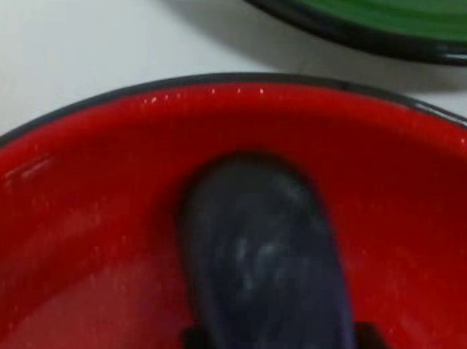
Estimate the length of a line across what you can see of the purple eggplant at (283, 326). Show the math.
Physical span ~ 3.2 cm
Opposite edges: (211, 343), (351, 311)
Apparent span = sqrt((351 - 211)**2 + (343 - 311)**2) = 144 px
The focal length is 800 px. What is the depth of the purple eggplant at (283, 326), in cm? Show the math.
Distance from the camera = focal length * physical span / apparent span = 800 * 3.2 / 144 = 17.8 cm
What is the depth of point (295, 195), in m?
0.193
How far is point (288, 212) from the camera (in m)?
0.191
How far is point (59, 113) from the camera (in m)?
0.204
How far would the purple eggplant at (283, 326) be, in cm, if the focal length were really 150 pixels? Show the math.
Distance from the camera = focal length * physical span / apparent span = 150 * 3.2 / 144 = 3.3 cm
